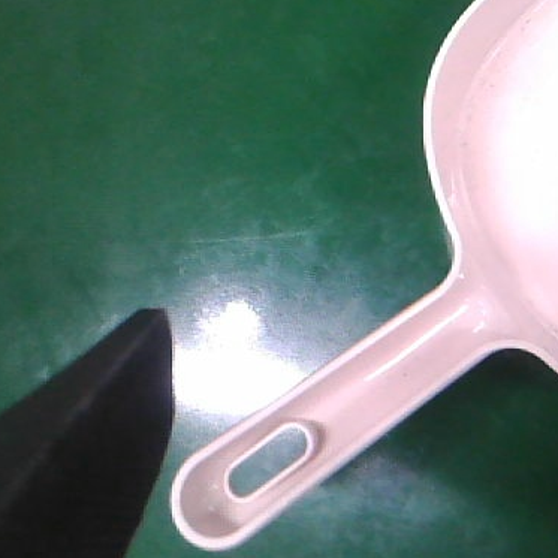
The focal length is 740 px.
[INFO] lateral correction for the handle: left by 1.0 cm
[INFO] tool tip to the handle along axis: 10.4 cm
